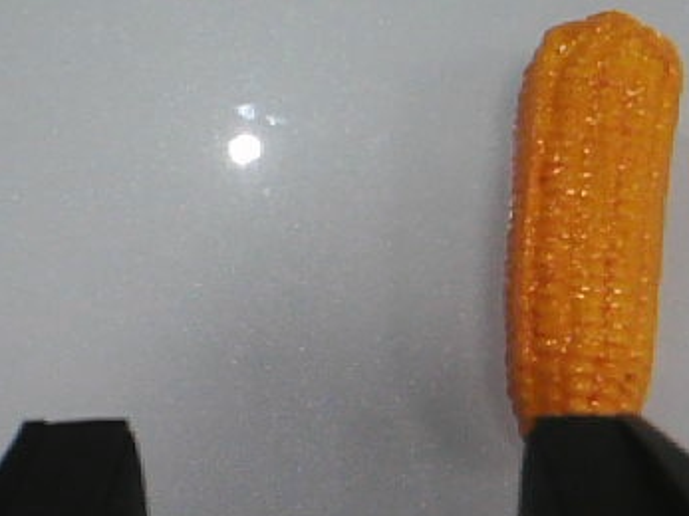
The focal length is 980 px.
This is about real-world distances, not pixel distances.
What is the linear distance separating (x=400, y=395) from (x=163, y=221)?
103 mm

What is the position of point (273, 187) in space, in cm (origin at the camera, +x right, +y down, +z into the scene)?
(-2.5, -2.4, 33.3)

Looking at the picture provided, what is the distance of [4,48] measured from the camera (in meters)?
0.38

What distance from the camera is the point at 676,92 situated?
286mm

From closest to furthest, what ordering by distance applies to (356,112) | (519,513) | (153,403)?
(519,513)
(153,403)
(356,112)

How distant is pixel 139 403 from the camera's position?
0.31 meters

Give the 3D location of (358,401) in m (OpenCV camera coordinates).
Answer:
(0.004, 0.044, 0.299)

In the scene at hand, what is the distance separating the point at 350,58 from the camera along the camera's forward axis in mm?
349

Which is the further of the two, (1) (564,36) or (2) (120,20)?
(2) (120,20)

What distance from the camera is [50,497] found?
3.80 inches

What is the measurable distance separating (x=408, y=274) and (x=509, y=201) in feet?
0.13

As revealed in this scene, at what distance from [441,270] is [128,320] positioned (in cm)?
10.4

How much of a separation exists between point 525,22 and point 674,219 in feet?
0.29

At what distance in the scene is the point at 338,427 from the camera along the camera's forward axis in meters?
0.30

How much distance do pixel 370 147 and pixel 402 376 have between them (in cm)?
8.1

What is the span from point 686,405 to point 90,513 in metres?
0.23

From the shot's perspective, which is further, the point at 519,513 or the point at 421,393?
the point at 421,393

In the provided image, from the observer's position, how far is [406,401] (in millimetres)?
297

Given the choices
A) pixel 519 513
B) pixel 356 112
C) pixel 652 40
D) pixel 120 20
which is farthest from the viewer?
pixel 120 20

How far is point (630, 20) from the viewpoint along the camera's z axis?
0.29 m

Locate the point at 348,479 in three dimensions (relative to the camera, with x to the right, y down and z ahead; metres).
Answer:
(0.001, 0.065, 0.291)

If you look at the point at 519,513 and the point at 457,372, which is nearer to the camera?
the point at 519,513

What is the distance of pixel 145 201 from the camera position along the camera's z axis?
0.34 meters
